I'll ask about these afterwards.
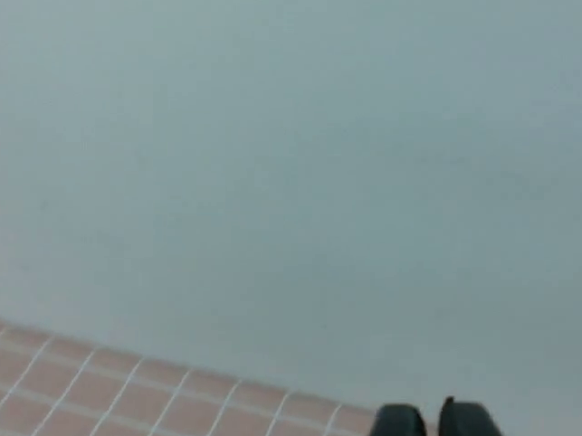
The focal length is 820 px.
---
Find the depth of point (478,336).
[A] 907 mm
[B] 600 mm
B
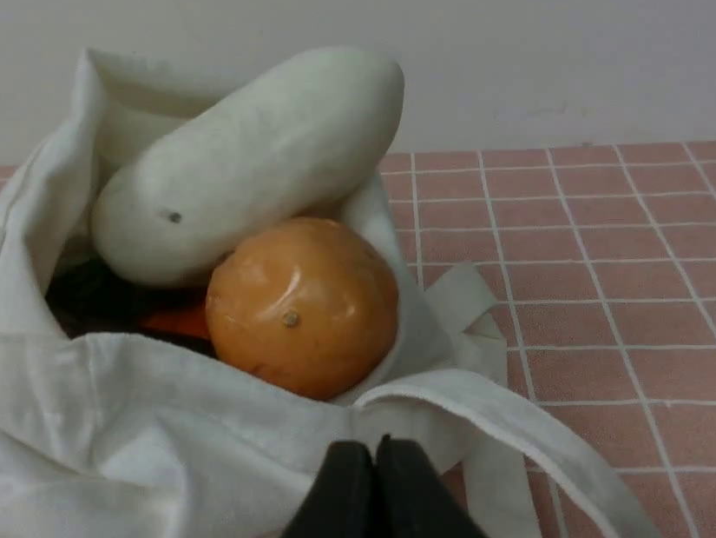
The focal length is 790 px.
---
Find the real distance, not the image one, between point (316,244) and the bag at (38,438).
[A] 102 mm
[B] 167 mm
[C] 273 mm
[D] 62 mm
A
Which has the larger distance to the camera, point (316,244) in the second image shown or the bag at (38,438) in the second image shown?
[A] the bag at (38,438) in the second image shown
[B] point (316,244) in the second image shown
B
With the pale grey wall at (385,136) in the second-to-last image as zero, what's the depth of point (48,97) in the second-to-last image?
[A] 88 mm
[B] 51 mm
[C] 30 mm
A
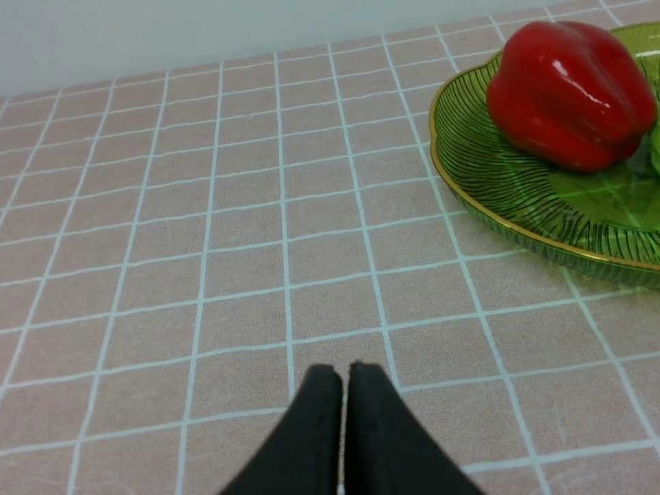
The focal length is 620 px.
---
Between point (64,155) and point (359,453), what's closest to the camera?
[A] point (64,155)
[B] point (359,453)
B
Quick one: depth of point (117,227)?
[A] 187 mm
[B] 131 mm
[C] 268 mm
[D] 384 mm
D
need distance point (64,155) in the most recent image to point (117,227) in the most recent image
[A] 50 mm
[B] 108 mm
B
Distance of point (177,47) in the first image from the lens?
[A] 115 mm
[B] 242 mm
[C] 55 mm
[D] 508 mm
D
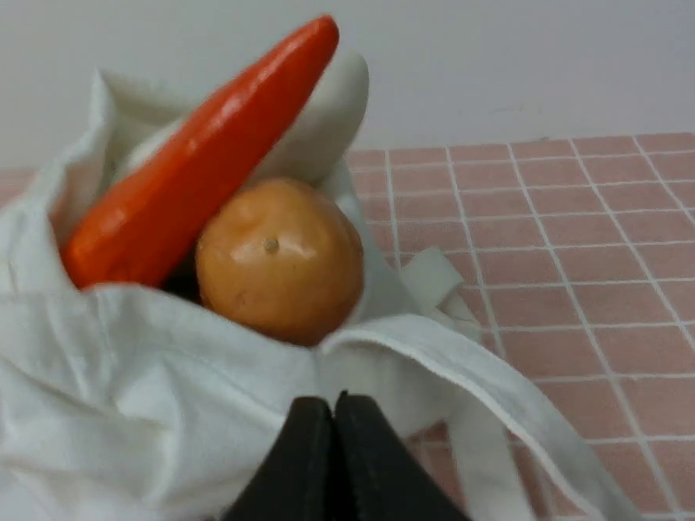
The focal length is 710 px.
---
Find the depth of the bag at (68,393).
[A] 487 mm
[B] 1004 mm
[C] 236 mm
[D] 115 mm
C
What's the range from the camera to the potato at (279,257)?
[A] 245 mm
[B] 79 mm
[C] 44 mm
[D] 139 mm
A
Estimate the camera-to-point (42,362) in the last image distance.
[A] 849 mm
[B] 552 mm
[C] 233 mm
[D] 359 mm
C
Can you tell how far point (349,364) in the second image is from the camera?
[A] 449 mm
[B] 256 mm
B
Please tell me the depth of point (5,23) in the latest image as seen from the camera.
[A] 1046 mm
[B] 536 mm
B
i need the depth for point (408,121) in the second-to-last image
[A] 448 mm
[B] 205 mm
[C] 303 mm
A
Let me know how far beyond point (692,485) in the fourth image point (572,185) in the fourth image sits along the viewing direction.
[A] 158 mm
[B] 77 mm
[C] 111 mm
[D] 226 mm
D
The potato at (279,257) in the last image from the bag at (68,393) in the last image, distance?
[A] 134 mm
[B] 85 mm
B
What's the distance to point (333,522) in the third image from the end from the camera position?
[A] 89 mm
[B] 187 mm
A
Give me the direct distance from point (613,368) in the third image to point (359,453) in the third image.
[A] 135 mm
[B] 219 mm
B
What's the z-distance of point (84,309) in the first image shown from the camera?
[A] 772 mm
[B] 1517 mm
A
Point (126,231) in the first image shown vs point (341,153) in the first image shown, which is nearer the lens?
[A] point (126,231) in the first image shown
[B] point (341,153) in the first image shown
B
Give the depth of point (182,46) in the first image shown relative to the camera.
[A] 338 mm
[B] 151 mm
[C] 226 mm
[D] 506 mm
D
